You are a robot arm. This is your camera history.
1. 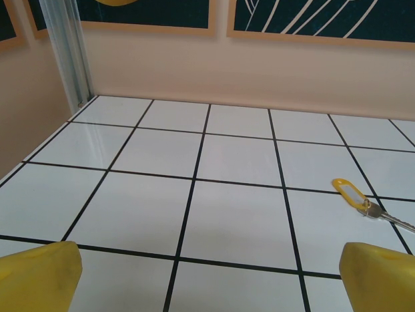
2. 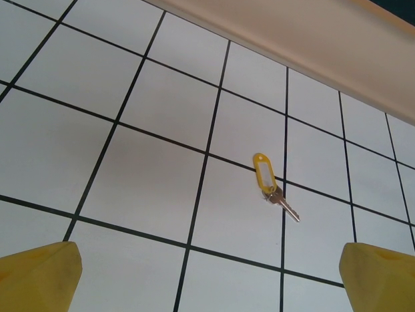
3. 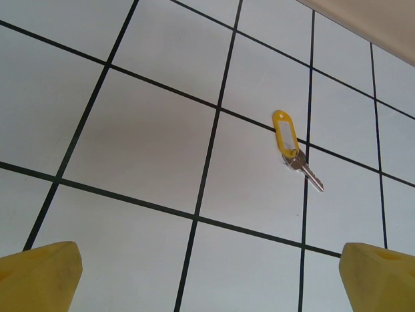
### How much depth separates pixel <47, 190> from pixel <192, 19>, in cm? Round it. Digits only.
9

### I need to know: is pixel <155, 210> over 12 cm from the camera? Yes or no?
Yes

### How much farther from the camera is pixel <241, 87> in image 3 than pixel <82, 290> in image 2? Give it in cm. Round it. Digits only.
6

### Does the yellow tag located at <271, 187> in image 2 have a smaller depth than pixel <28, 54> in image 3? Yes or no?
No

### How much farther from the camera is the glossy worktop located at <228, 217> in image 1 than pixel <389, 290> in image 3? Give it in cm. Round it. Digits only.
18

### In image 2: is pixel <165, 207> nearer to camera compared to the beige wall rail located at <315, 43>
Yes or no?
Yes

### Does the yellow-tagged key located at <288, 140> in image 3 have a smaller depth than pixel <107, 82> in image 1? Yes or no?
Yes

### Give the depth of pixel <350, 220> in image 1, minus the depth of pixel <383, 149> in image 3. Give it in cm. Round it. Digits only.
-5

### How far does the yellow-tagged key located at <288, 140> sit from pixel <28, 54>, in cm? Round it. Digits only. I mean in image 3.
23

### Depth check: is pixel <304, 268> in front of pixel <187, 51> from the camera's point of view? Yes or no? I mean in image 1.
Yes

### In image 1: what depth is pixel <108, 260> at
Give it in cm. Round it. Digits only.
21

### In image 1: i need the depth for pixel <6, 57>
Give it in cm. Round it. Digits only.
35

